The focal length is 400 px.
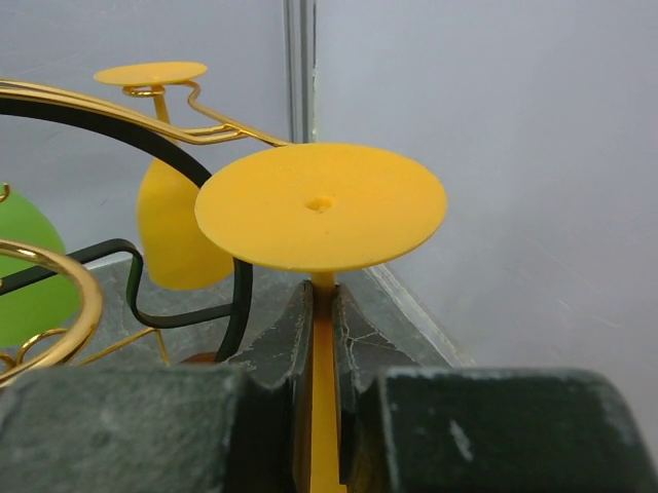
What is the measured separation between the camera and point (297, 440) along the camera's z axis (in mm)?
57

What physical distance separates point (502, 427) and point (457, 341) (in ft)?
1.240

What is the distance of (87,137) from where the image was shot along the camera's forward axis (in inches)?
18.98

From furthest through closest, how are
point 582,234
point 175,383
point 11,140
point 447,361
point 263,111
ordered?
point 263,111 > point 11,140 > point 447,361 > point 582,234 > point 175,383

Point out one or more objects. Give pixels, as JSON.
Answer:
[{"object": "upside-down yellow wine glass", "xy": [321, 205]}]

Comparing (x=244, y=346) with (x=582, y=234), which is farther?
(x=244, y=346)

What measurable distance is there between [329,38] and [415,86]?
19.0 centimetres

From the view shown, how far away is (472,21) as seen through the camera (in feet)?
0.923

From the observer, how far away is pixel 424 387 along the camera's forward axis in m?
0.033

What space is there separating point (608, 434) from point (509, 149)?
0.920 ft

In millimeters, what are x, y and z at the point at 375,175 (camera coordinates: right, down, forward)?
(15, -24, 131)

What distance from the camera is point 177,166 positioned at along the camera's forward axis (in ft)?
0.669

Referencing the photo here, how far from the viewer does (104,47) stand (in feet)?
1.455

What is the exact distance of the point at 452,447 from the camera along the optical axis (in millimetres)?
30

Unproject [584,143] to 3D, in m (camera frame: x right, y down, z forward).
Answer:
(0.148, -0.060, 0.229)

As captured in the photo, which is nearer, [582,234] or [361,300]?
[582,234]

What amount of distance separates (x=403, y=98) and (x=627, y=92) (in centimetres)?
20.3

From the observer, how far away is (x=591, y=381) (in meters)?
0.035
